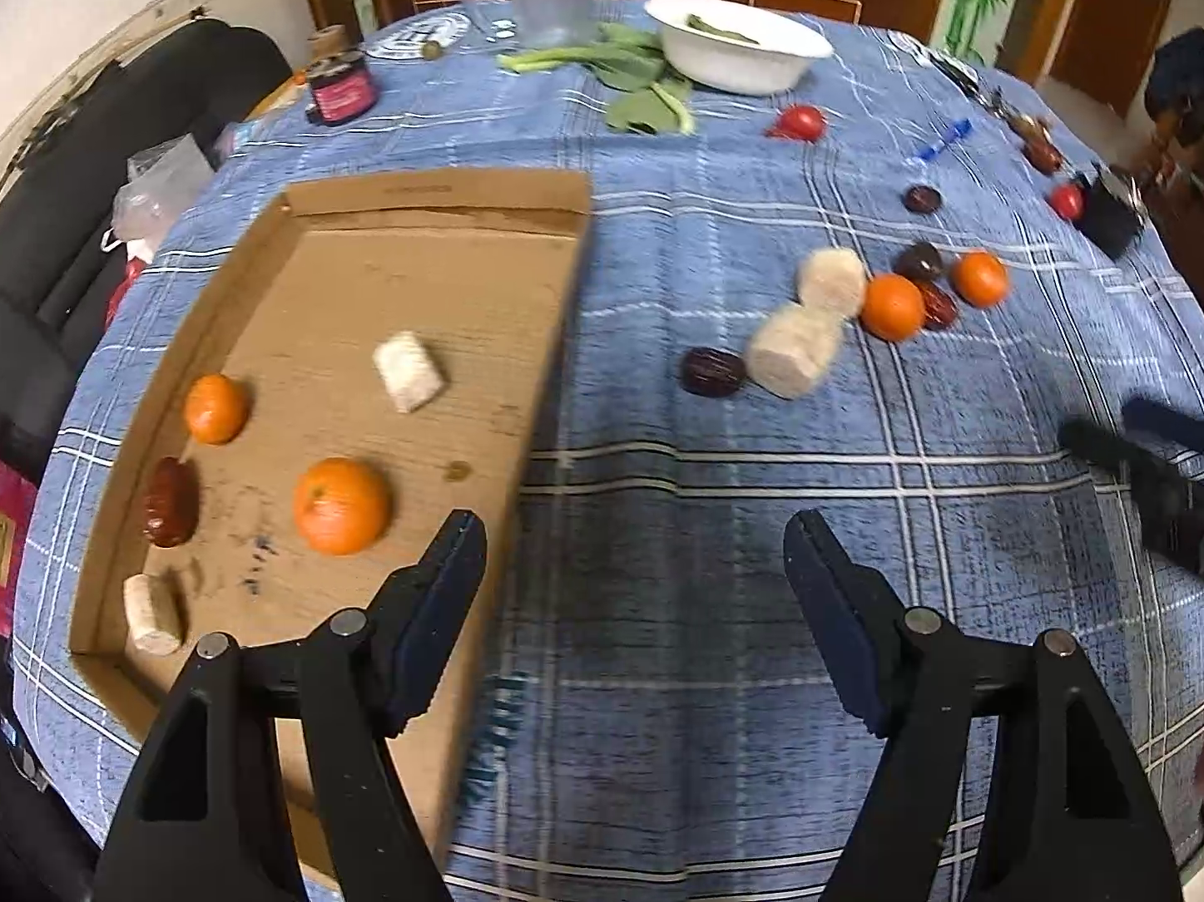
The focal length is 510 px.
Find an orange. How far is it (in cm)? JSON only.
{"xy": [339, 502], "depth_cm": 15.0}
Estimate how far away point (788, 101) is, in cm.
35.3
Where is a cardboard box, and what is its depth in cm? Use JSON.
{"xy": [464, 258], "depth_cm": 25.3}
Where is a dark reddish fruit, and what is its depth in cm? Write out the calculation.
Location: (710, 371)
Opposite edges: (680, 368), (745, 377)
Size in pixels = √((745 − 680)² + (377 − 368)²) = 66 px
Real size ≈ 2.7 cm
Distance from the camera = focal length × real size ÷ size in pixels = 510 × 2.7 ÷ 66 = 20.9 cm
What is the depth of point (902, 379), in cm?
21.4
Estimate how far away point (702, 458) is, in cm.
19.5
